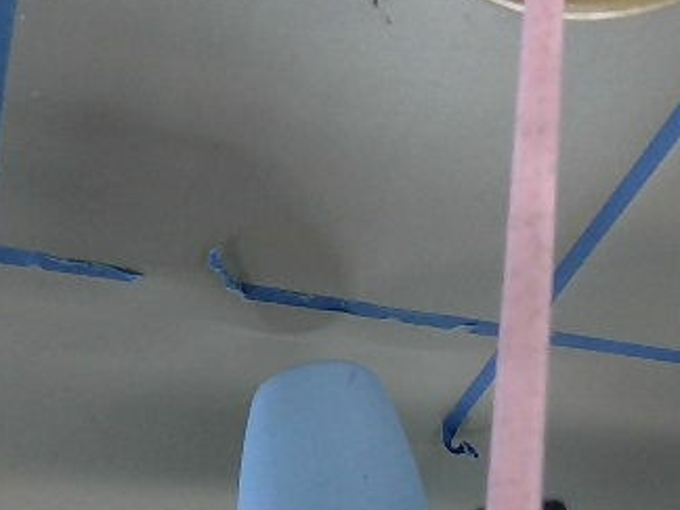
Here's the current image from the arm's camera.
- How much larger is the depth of the spot at pixel (294, 311) than that of the spot at pixel (22, 131)?
- Close to 8.7 centimeters.
- The spot at pixel (101, 13) is how far from the camera?
- Around 30.3 centimeters.
- how far away is the spot at pixel (630, 408) from the camera in this shot
- Somewhere near 51.1 centimeters.
- How much more remote from the camera is the spot at pixel (582, 330) than the spot at pixel (76, 171)?
- Estimated 10.0 centimeters.
- Tell me the distance from the viewpoint to the spot at pixel (391, 22).
- I'd estimate 31.1 centimeters.
- dist the spot at pixel (22, 131) to the spot at pixel (391, 22)?
- Around 13.0 centimeters, point to point.
